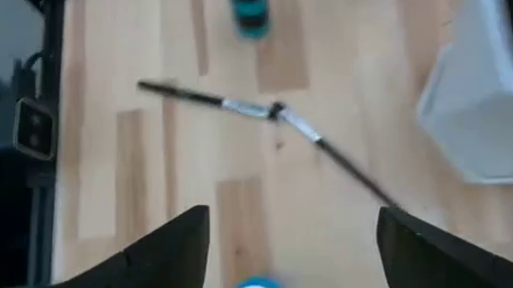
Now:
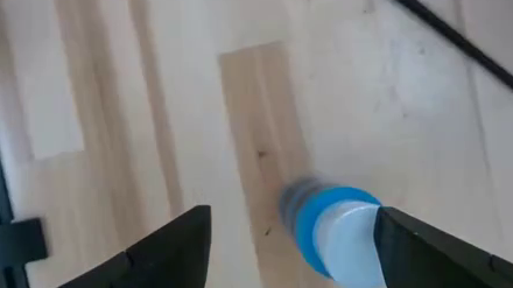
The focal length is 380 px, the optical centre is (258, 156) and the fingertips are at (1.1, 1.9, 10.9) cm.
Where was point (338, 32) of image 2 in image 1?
[297, 175]
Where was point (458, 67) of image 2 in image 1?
[373, 204]
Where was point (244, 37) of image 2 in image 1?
[234, 172]
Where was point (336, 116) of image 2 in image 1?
[291, 232]
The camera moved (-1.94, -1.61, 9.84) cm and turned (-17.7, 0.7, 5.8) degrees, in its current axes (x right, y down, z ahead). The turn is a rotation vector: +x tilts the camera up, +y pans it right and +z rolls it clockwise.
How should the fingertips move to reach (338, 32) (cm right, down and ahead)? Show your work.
Match in image 1: (297, 175)
Lens distortion: small
With the camera's turn undone = (297, 175) rotated by (17.7, -0.7, -5.8) degrees = (289, 52)
Shift in x = 289 - 338 = -49 px
Pixels from centre = 289 - 258 = 31 px
Depth = (focal length * move right - pixels from centre * move ahead) / shift = (380 * (-1.94) - 31 * 9.84) / (-49) = (-737.2 - 305.04) / (-49) = -1042.24 / (-49) = 21.3 cm
Right of the camera = (x - centre x) * depth / focal length = (338 - 258) * 21.3 / 380 = 4.5 cm
Down from the camera = (y - centre y) * depth / focal length = (32 - 156) * 21.3 / 380 = -7.0 cm
From the fingertips = (right, down, depth) - fingertips = (4.5, -7.0, 21.3) - (1.1, 1.9, 10.9) = (3.4, -8.9, 10.4) cm
Between the fingers? no
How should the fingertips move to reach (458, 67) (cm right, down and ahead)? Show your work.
Match in image 1: (373, 204)
Lens distortion: small
With the camera's turn undone = (373, 204) rotated by (17.7, -0.7, -5.8) degrees = (368, 74)
Shift in x = 368 - 458 = -90 px
Pixels from centre = 368 - 258 = 110 px
Depth = (focal length * move right - pixels from centre * move ahead) / shift = (380 * (-1.94) - 110 * 9.84) / (-90) = (-737.2 - 1082.4) / (-90) = -1819.6 / (-90) = 20.2 cm
Right of the camera = (x - centre x) * depth / focal length = (458 - 258) * 20.2 / 380 = 10.6 cm
Down from the camera = (y - centre y) * depth / focal length = (67 - 156) * 20.2 / 380 = -4.7 cm
From the fingertips = (right, down, depth) - fingertips = (10.6, -4.7, 20.2) - (1.1, 1.9, 10.9) = (9.5, -6.6, 9.3) cm
Between the fingers? no
